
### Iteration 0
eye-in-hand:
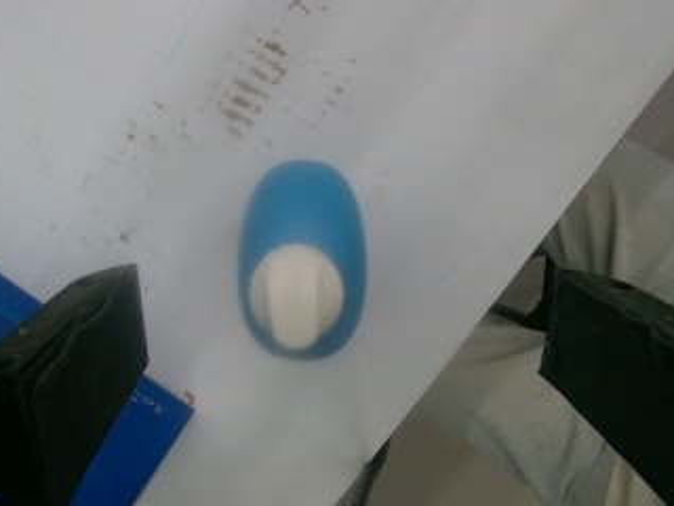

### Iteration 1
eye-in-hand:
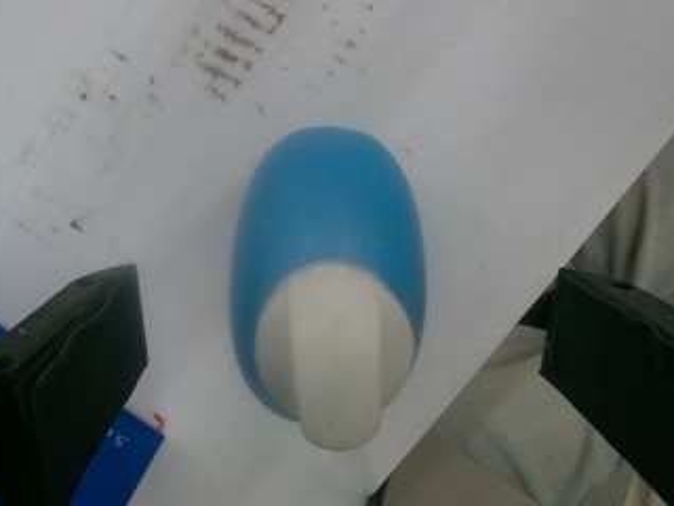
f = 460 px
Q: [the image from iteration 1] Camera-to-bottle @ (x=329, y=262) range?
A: 9.9 centimeters
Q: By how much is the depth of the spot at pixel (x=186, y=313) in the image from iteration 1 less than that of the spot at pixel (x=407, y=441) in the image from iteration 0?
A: 76.3 centimeters
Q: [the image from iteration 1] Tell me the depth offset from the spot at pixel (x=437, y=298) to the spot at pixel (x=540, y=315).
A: 26.4 centimeters
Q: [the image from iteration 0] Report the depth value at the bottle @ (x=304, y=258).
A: 15.4 centimeters
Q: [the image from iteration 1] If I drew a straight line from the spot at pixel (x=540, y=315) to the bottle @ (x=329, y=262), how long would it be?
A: 51.7 centimeters
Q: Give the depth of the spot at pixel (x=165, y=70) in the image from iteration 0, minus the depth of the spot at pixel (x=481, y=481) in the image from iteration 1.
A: -72.5 centimeters
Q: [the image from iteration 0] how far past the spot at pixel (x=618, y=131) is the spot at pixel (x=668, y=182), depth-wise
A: 13.2 centimeters
